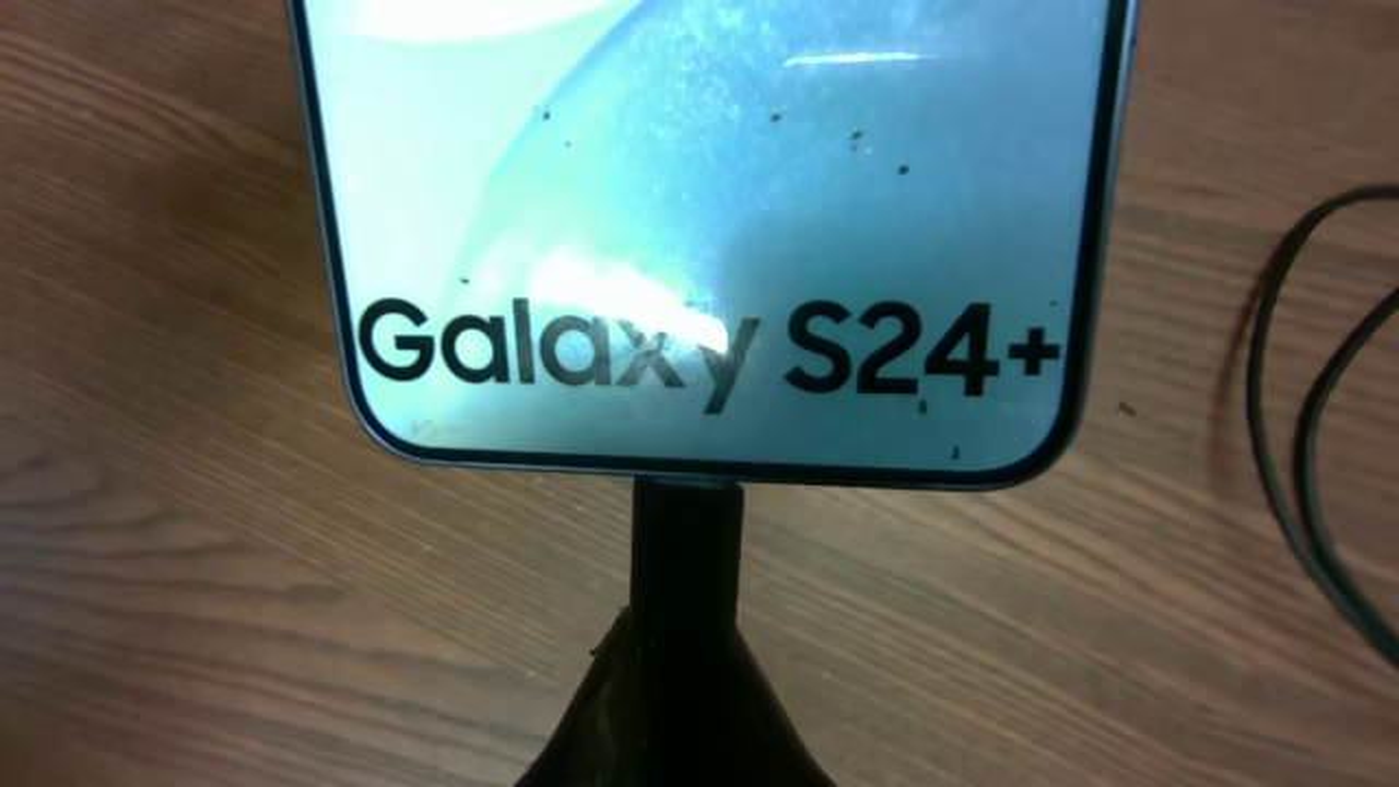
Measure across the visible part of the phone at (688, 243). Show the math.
Real size ≈ 7.2 cm
Opposite edges: (326, 243), (1104, 243)
Apparent size = 1104 − 326 = 778 px
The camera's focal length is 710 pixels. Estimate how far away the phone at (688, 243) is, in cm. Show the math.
Depth = focal length × real size / apparent size = 710 × 7.2 / 778 = 6.6 cm
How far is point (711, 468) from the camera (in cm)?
7.0
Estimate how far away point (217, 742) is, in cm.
27.3
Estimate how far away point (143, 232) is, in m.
0.31
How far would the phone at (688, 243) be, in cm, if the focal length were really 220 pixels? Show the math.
Depth = focal length × real size / apparent size = 220 × 7.2 / 778 = 2.0 cm
